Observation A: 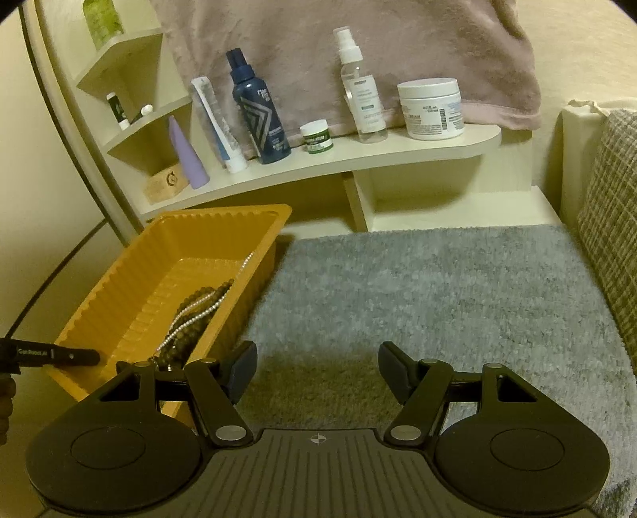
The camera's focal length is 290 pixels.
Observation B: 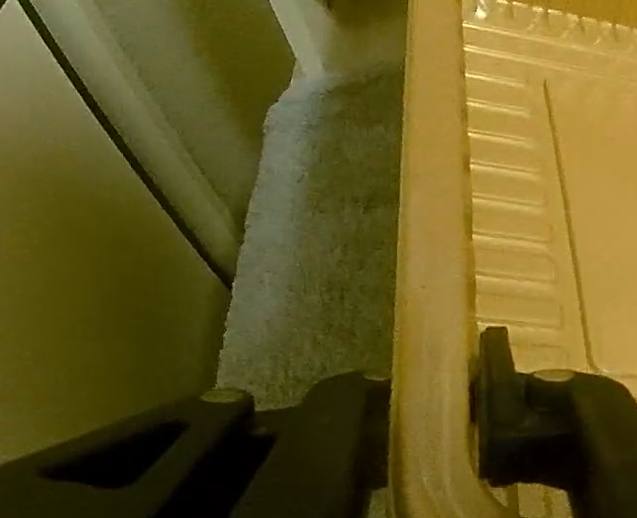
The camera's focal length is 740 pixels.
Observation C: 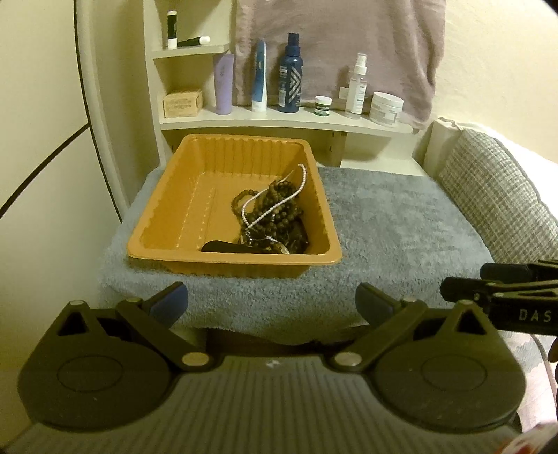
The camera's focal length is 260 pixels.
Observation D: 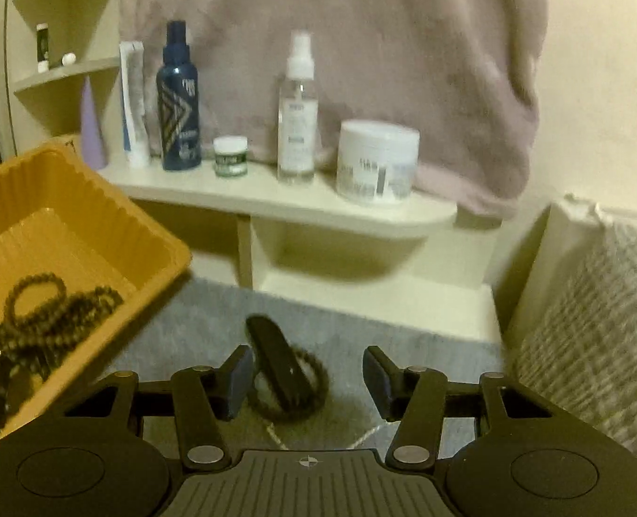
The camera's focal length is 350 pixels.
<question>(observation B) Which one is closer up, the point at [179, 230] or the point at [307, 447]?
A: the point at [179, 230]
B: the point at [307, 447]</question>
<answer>B</answer>
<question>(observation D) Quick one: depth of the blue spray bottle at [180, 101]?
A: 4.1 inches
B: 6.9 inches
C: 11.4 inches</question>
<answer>C</answer>
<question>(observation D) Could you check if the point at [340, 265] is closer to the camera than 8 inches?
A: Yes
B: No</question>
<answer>B</answer>
